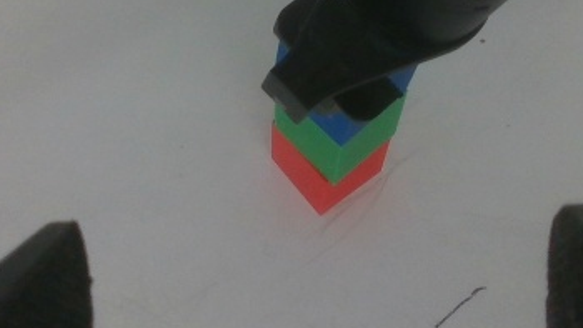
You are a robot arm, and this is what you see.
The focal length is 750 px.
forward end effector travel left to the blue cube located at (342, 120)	247 mm
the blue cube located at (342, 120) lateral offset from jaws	18 mm to the right
